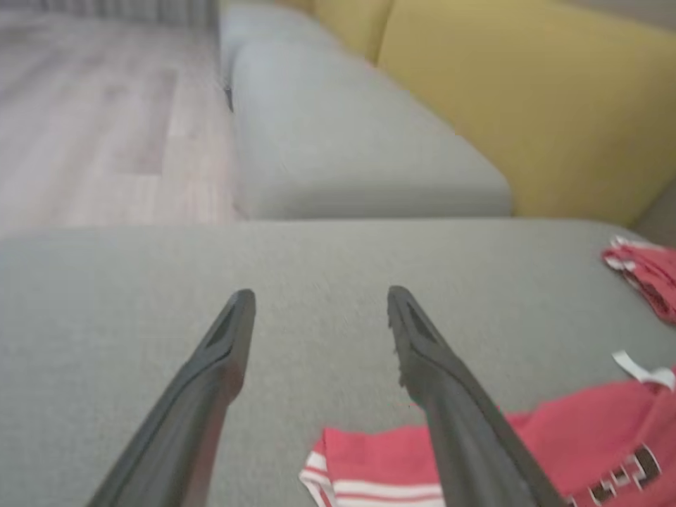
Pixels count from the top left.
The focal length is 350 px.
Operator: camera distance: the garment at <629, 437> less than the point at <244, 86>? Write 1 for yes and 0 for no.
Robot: 1
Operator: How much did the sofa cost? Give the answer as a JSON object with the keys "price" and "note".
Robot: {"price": null, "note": "The photo doesn't show what the sofa cost, so I can't tell."}
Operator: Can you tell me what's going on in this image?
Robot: Two dark gripper fingers are held over a grey sofa with red and white fabric lying on it, with yellow cushions and a light floor further back.
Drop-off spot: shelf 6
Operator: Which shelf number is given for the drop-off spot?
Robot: The drop-off spot is shelf 6.
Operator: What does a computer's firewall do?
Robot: A firewall checks network traffic and blocks connections that its rules don't allow.
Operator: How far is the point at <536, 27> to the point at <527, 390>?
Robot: 0.889 meters
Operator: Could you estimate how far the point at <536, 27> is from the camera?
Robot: 0.833 meters
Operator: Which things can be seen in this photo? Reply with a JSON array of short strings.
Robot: ["grey sofa seat", "yellow cushions", "red cloth with white stripes", "smaller bundle of red and white cloth", "light wood-look floor", "two dark gripper fingers"]
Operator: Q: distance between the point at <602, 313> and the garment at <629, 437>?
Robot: 0.178 meters
